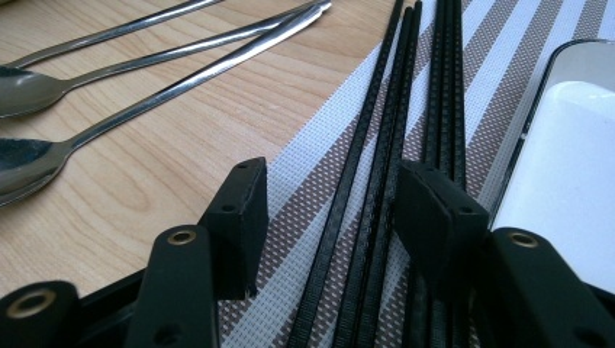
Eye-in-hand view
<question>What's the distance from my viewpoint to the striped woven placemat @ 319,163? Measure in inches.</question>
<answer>5</answer>
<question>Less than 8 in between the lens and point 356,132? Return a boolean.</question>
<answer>True</answer>
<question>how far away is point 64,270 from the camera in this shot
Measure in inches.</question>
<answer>4</answer>
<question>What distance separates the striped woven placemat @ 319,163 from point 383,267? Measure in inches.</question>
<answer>2</answer>
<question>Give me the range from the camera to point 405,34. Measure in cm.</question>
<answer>16</answer>
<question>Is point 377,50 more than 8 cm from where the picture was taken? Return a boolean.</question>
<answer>True</answer>
